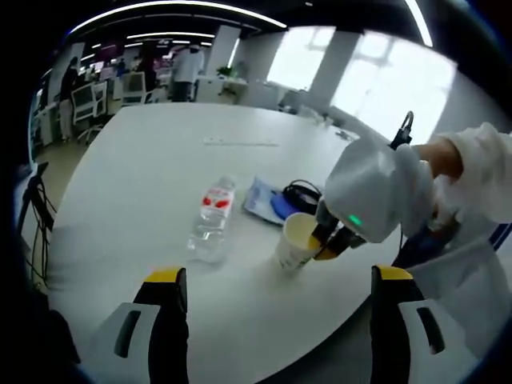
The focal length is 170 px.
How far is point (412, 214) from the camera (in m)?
0.084
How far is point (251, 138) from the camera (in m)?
0.628
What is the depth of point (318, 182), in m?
0.532
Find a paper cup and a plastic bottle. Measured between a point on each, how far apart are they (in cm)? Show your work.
Paper cup: pixel (294, 251), depth: about 22.5 cm
Plastic bottle: pixel (206, 234), depth: about 21.7 cm
Offset in the image plane: about 12.2 cm
Depth offset = 22.5 - 21.7 = 0.8 cm
Straight-line distance = sqrt(offset in the image plane^2 + depth offset^2) = sqrt(12.2^2 + 0.8^2) = 12.2 cm
